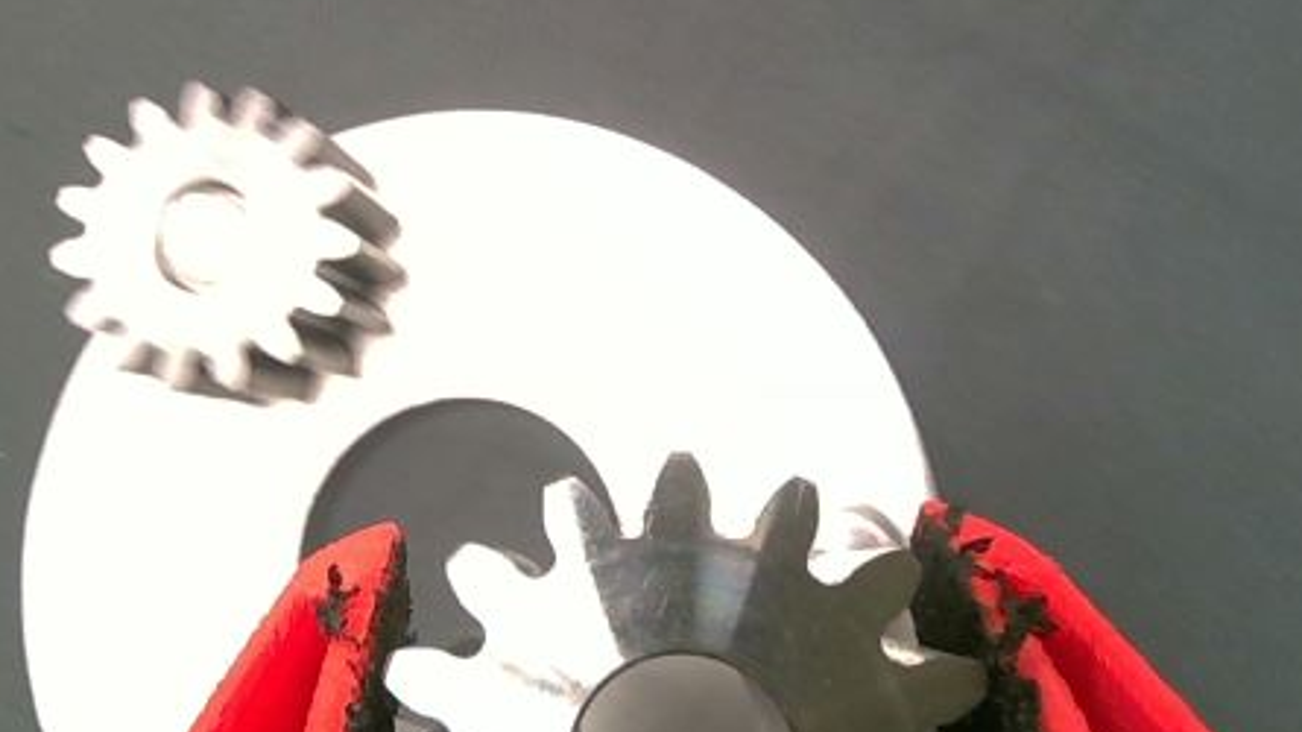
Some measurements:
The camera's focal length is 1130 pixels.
Estimate the distance between the camera and the smaller gear at (235, 264). 156 mm
Does a 81 mm opening suffice to grasp the smaller gear at (235, 264) across its width? (yes/no) yes
